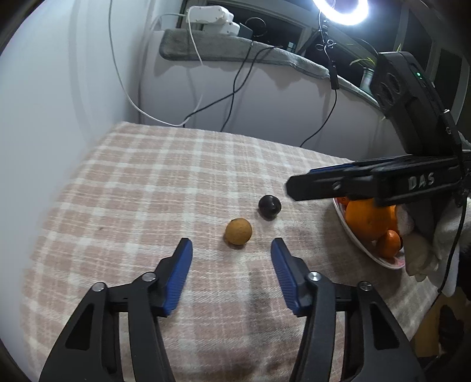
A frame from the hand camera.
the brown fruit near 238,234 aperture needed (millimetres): 24
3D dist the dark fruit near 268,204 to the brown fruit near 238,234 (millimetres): 55
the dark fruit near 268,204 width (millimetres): 25
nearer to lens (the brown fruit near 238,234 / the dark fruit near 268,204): brown fruit
